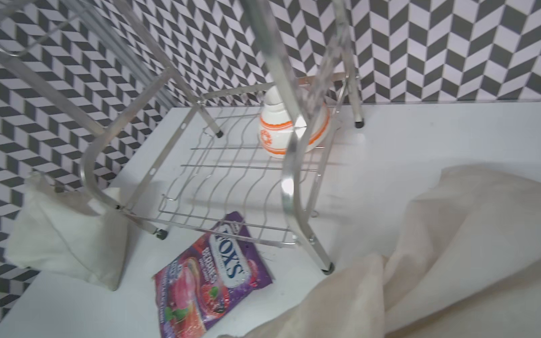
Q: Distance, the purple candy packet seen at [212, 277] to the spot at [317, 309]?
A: ~6.9 in
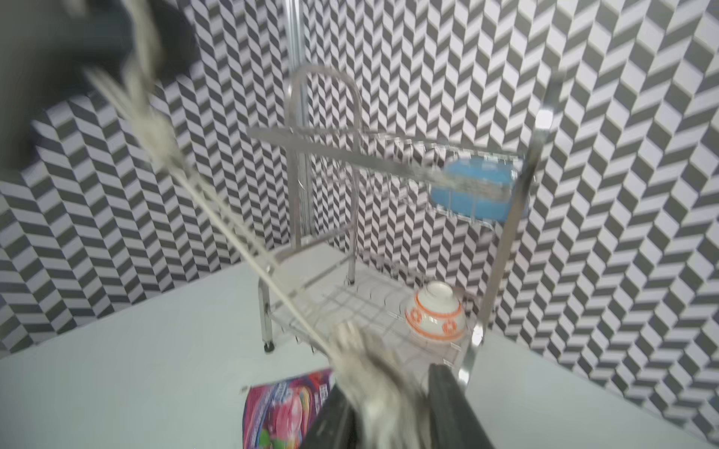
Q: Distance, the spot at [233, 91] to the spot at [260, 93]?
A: ~2.5 in
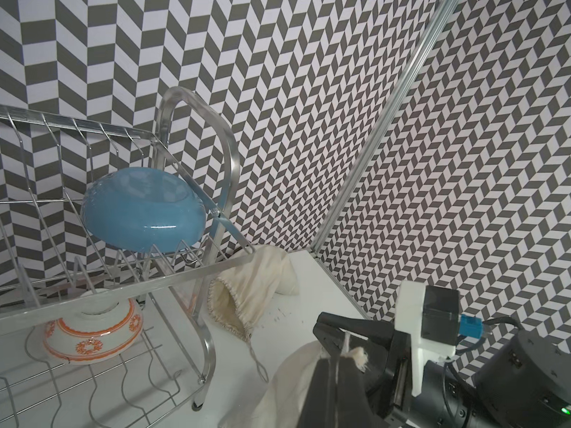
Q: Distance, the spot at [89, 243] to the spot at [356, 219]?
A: ~27.4 in
